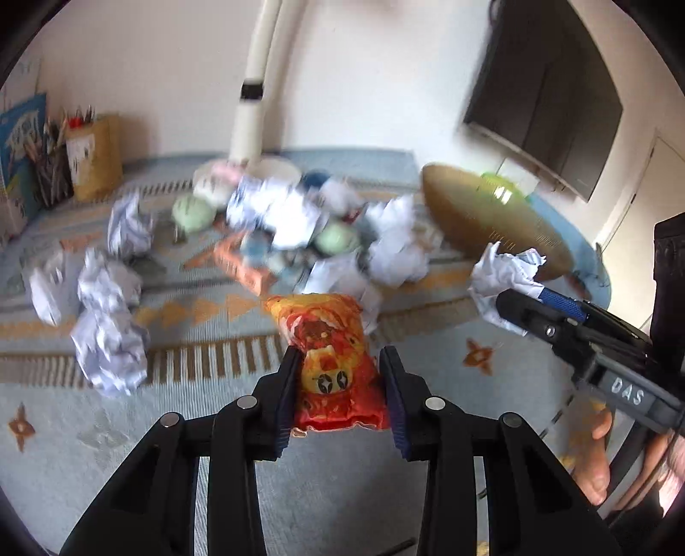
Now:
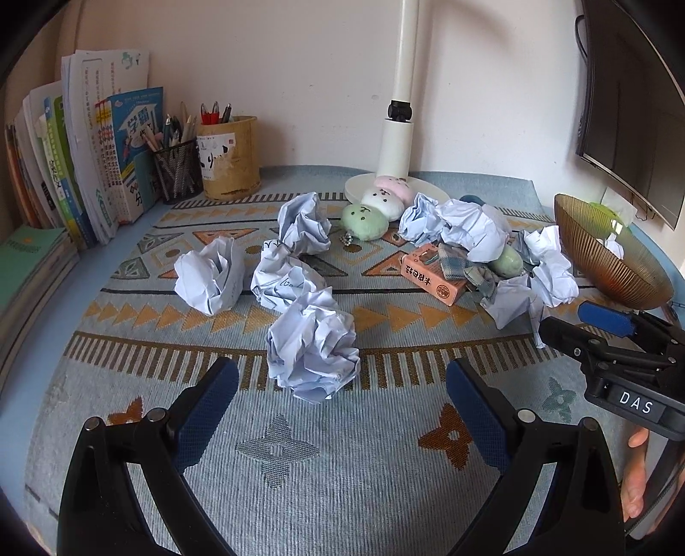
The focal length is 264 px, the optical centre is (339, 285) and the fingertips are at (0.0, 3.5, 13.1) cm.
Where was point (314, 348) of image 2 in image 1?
[100, 350]
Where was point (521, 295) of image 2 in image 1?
[333, 278]
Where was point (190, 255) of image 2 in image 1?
[35, 273]
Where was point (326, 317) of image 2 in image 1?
[105, 322]
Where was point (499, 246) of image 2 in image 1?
[308, 228]
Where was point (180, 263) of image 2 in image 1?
[31, 280]
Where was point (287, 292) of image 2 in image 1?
[98, 298]
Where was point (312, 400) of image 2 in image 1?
[120, 396]
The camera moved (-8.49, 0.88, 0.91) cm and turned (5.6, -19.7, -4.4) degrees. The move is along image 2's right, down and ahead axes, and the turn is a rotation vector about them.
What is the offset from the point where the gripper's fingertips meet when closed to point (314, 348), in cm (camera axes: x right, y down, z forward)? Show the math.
Match in image 1: (100, 350)
Lens distortion: too large to triangulate
Depth ≈ 12.5 cm
Right of the camera = (x - centre x) * depth / focal length = (314 - 339) * 12.5 / 264 = -1.2 cm
Down from the camera = (y - centre y) * depth / focal length = (348 - 285) * 12.5 / 264 = 3.0 cm
Offset = (right, down, depth) - fingertips = (-1.2, 3.0, 12.5) - (0.0, 3.5, 13.1) = (-1.2, -0.5, -0.6) cm
If I closed now, would that point be between the fingertips? yes
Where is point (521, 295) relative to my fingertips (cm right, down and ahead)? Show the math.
Match in image 1: (333, 278)
Lens distortion: too large to triangulate
Depth ≈ 17.4 cm
Right of the camera ≈ 14.5 cm
Down from the camera ≈ 0.8 cm
Offset = (right, down, depth) - fingertips = (14.5, 0.8, 17.4) - (0.0, 3.5, 13.1) = (14.5, -2.7, 4.3) cm
If I closed now, would that point be between the fingertips? no
